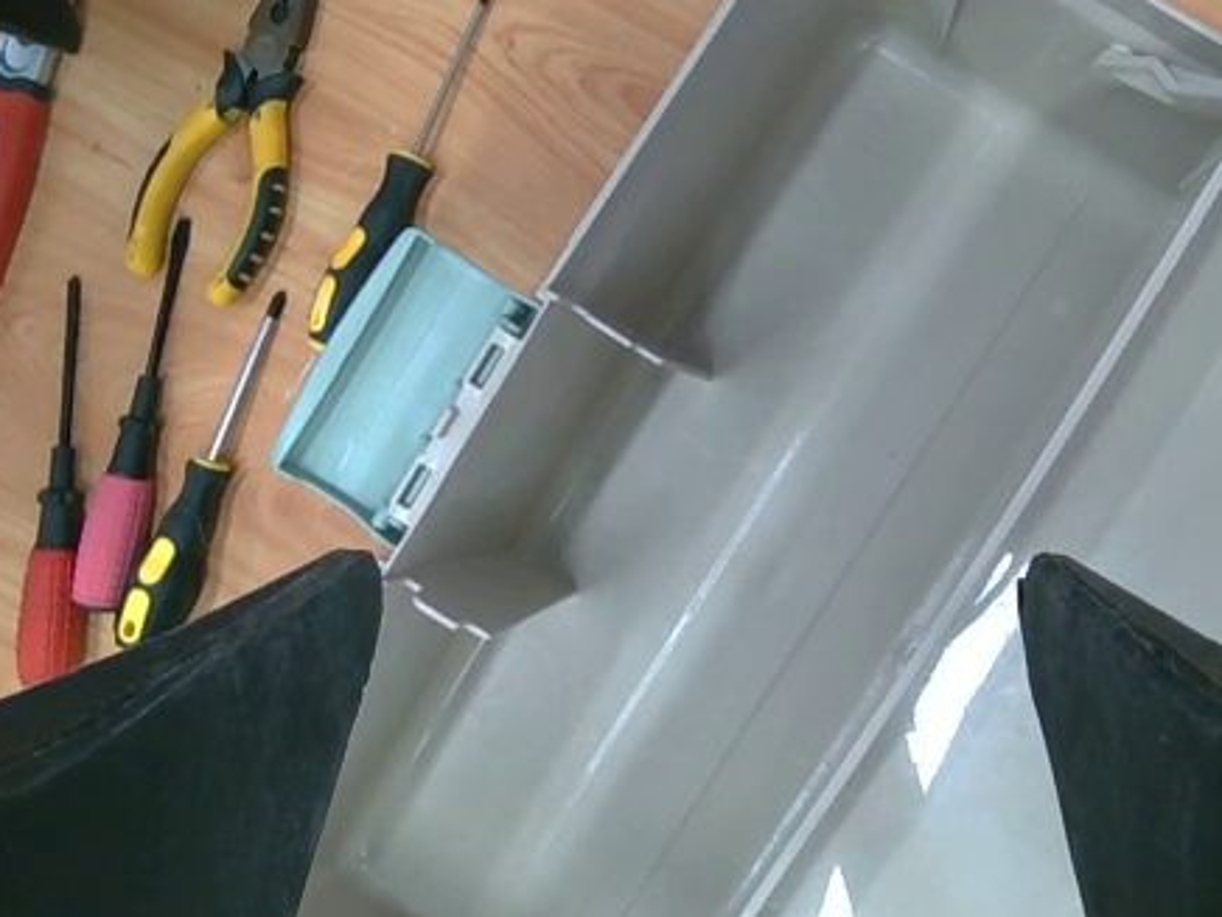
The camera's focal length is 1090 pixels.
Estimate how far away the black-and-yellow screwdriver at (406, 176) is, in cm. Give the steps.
True span ≈ 13.0 cm
Opposite edges: (317, 345), (470, 58)
Apparent span = √((470 - 317)² + (345 - 58)²) = 325 px
Depth = focal length · true span / apparent span = 1090 · 13.0 / 325 = 43.6 cm
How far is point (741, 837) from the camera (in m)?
0.427
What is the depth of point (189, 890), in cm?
10.0
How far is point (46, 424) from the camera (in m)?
0.456
